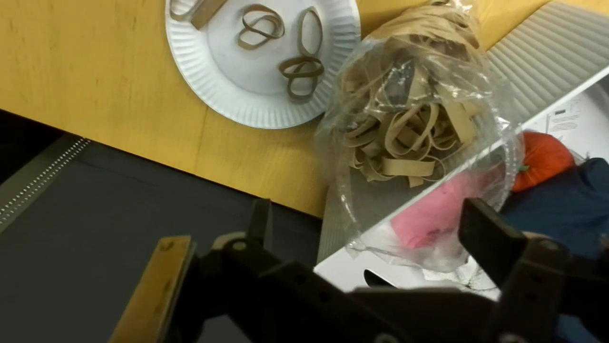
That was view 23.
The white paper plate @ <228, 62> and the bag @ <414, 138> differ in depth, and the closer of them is the bag.
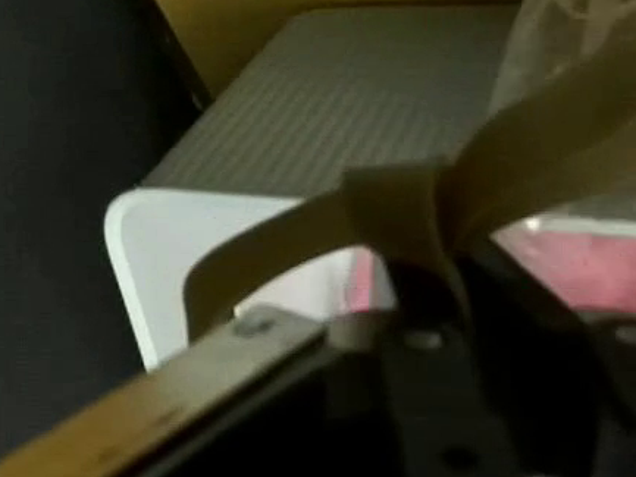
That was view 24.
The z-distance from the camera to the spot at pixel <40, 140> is nineteen inches.
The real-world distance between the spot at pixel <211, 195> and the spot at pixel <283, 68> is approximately four inches.
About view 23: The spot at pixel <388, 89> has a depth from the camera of ten inches.
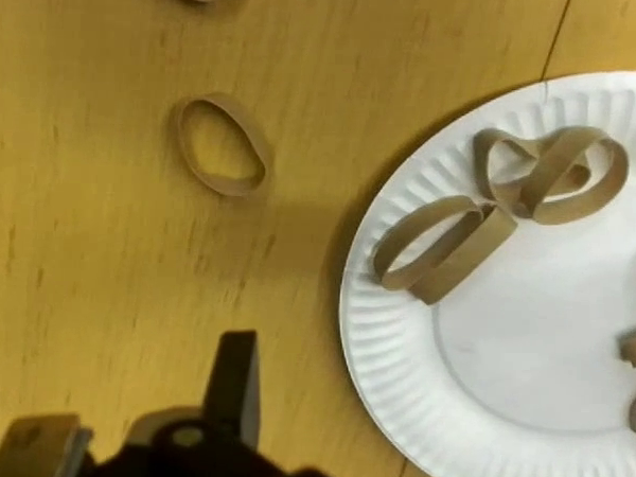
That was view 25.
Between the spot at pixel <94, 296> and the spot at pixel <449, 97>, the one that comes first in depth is the spot at pixel <449, 97>.
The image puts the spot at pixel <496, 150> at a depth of thirteen inches.
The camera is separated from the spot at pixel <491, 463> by sixteen inches.
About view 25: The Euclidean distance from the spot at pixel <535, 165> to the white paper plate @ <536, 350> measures four inches.
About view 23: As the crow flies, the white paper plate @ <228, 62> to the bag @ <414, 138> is ten inches.
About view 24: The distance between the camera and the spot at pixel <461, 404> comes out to four inches.
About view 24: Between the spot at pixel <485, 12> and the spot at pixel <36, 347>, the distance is ten inches.
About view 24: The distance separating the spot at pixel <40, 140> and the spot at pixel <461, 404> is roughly sixteen inches.
